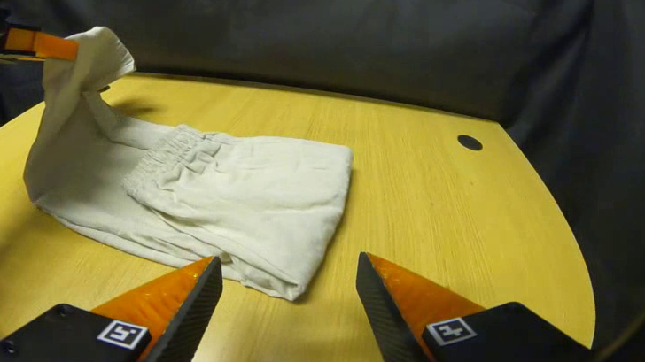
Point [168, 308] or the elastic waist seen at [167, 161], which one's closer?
point [168, 308]
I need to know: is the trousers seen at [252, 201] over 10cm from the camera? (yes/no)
yes
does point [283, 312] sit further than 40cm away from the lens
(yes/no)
no
